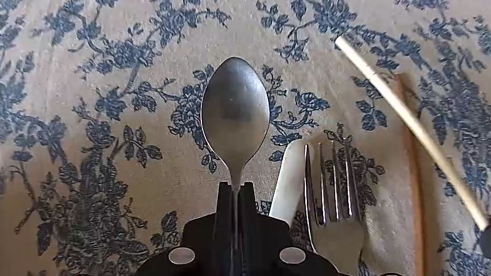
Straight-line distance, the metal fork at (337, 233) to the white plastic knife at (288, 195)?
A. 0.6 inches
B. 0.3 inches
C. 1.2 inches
C.
